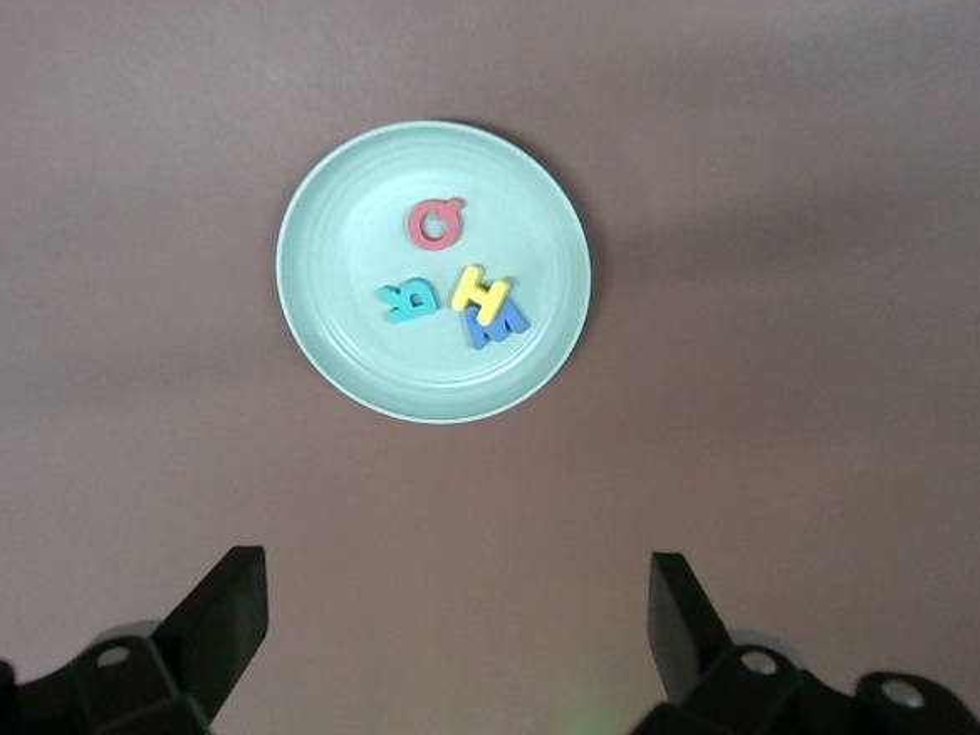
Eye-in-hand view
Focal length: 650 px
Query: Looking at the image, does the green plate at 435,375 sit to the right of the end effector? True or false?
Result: false
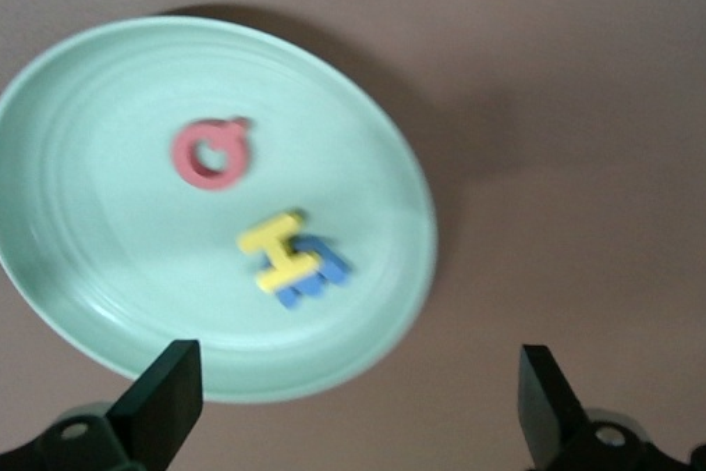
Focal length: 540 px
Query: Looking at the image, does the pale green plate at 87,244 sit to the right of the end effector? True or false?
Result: false
